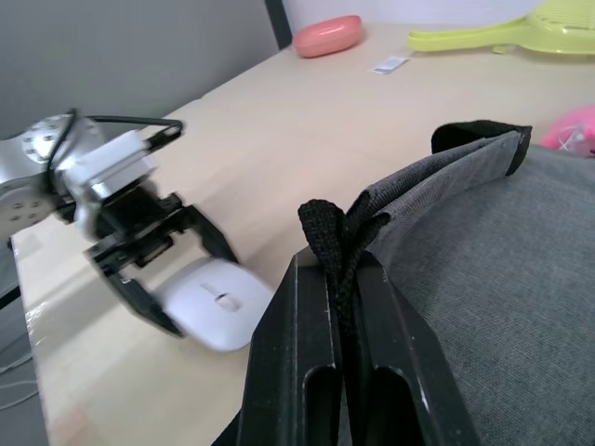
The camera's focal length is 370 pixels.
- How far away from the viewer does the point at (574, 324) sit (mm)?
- Maybe 105 millimeters.
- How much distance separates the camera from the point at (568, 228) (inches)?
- About 5.1 inches from the camera.
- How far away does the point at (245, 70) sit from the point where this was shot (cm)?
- Looks like 79.5 centimeters.
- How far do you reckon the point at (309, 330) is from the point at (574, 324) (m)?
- Just about 0.090 meters.
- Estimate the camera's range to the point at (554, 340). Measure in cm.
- 10.3 centimeters from the camera.
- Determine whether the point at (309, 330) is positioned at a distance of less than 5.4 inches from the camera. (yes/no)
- Yes
